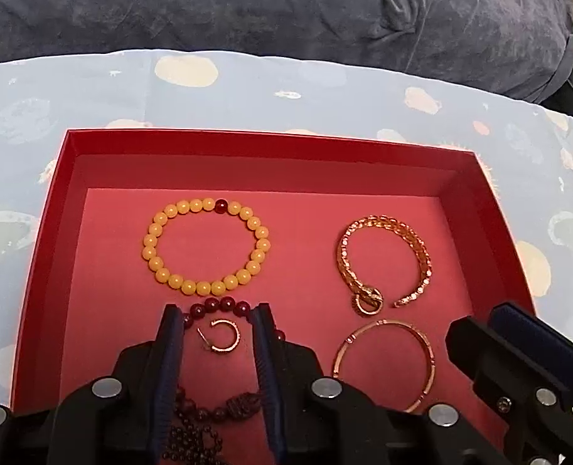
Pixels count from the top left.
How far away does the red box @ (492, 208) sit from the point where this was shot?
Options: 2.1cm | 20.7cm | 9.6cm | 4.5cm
20.7cm
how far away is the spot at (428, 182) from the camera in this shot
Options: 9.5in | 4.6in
9.5in
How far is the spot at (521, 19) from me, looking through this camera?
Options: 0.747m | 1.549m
0.747m
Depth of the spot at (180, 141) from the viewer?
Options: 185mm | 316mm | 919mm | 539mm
185mm
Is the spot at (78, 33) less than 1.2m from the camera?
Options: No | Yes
Yes
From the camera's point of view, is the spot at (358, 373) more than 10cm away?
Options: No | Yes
Yes
